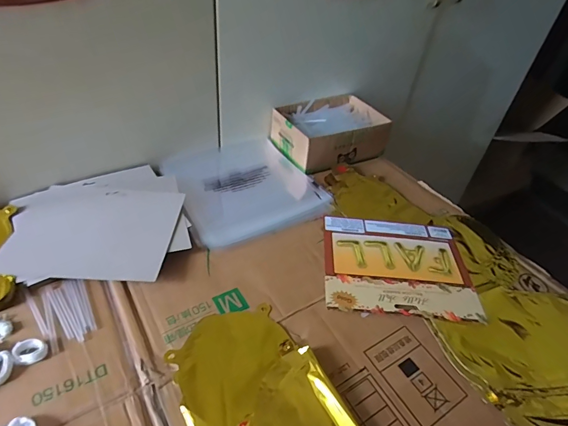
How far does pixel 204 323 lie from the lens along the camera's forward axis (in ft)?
1.341

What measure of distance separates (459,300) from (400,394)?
0.154 meters

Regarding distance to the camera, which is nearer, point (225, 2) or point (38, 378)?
point (38, 378)

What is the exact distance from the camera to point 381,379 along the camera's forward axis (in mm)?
384

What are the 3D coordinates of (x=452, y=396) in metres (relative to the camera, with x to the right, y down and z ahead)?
(0.174, 0.190, 0.381)

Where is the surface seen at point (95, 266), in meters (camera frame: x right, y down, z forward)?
(-0.230, 0.065, 0.450)

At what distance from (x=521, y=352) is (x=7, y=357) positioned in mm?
543

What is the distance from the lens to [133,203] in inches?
20.58

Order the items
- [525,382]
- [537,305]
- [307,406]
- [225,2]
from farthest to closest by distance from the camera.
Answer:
[225,2], [537,305], [525,382], [307,406]

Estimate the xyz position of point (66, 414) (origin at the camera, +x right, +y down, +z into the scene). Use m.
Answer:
(-0.194, 0.180, 0.328)

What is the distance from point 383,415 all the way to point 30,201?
0.521m

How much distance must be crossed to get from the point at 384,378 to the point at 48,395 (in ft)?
1.069

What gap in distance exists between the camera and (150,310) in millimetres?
416

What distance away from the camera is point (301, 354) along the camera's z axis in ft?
1.245

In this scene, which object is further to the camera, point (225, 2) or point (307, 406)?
point (225, 2)

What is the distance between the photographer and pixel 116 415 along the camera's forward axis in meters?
0.333

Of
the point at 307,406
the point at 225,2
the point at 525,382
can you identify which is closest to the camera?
the point at 307,406

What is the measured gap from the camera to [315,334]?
0.411m

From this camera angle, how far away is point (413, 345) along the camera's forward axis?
0.416m

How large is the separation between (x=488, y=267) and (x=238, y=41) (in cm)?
54.4

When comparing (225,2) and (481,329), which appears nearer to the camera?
(481,329)

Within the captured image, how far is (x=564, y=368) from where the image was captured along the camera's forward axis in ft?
1.366

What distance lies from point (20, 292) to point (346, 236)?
1.332 ft
